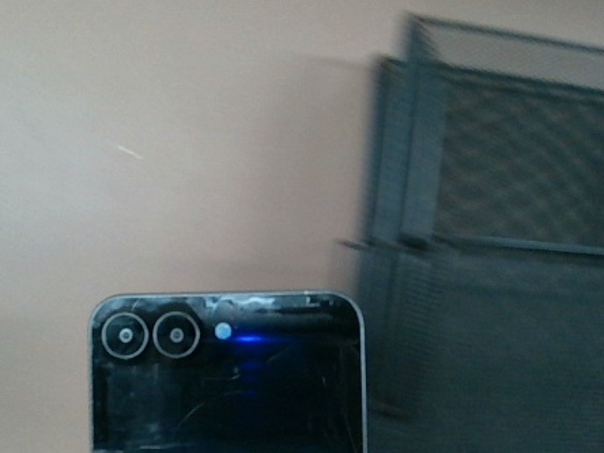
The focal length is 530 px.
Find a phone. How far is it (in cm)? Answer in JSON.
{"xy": [229, 396], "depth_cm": 13.8}
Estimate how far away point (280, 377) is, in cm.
13.8
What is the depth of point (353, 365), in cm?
13.9
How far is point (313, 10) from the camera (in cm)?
37.0
